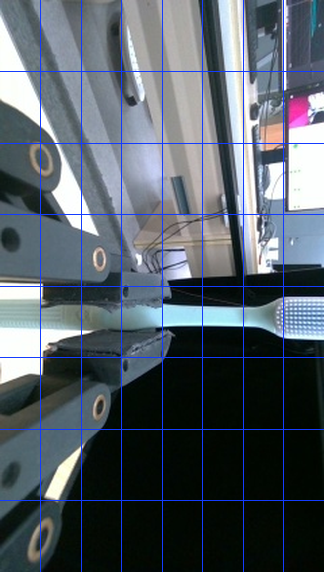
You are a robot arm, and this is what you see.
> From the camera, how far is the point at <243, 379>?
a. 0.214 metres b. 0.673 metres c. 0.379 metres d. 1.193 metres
d
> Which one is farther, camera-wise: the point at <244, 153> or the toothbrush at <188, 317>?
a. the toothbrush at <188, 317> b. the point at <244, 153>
b
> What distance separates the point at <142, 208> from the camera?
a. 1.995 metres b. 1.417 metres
a
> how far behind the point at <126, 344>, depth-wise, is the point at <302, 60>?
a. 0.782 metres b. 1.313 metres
b
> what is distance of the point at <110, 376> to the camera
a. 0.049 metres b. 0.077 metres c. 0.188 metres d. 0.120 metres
b
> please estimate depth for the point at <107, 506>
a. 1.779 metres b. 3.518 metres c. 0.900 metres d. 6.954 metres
c
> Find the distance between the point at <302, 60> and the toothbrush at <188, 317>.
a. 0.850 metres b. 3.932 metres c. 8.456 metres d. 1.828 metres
d
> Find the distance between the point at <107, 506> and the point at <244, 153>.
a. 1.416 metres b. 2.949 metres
a
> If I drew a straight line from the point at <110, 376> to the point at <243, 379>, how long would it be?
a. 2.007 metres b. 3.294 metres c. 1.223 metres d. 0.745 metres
c
